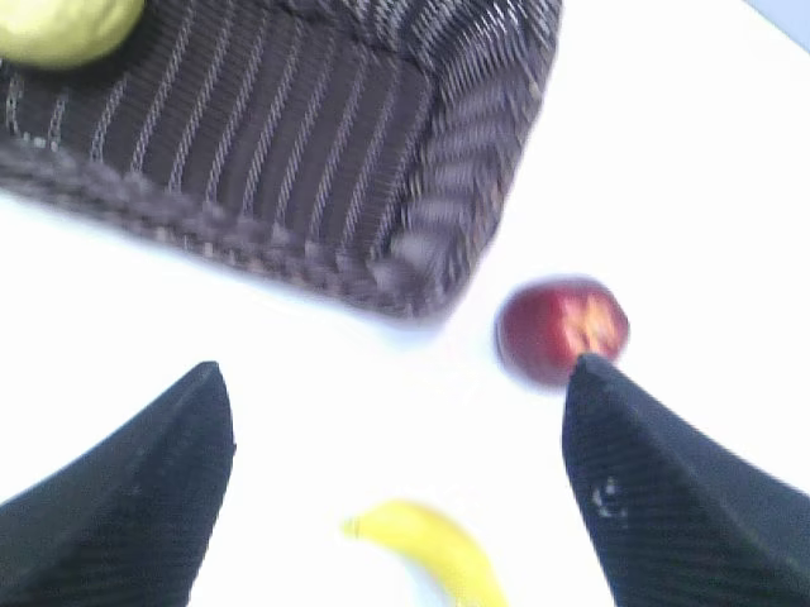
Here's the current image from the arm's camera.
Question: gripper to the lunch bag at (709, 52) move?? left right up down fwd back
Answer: I don't see any lunch bag in this image.

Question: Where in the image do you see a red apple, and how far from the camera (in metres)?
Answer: (562, 329), 0.325m

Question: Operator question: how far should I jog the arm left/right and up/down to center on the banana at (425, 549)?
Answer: Shift 0.016m right and 0.219m down.

